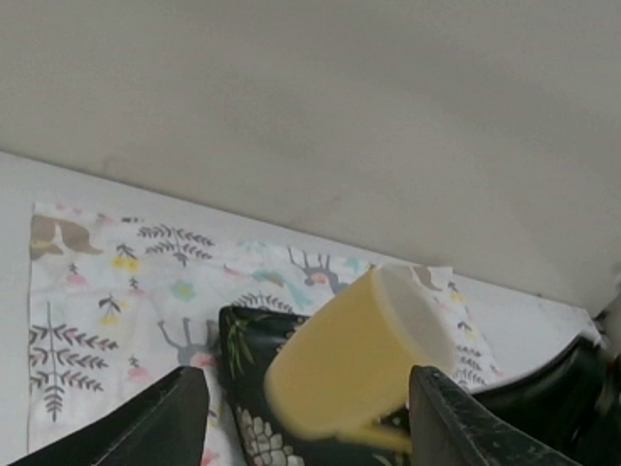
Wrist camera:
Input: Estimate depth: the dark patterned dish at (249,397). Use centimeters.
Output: 58.8
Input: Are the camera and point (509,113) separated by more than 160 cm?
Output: no
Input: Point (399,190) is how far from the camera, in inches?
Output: 32.5
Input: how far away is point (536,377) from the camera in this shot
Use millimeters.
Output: 372
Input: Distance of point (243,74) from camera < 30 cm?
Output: no
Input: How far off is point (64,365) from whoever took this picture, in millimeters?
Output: 541
